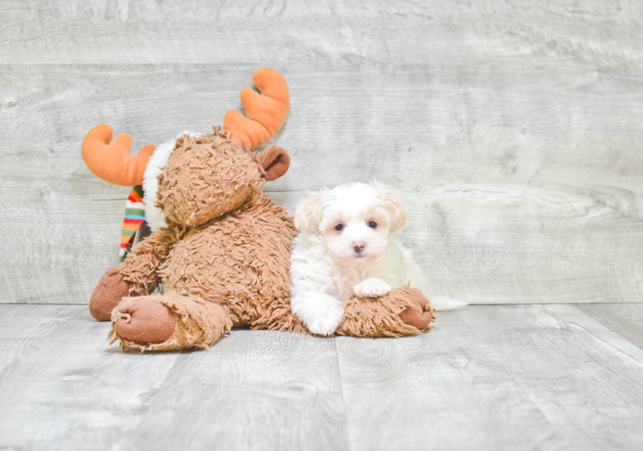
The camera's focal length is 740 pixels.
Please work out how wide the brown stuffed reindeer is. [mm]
280
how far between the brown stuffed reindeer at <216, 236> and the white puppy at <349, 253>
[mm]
142
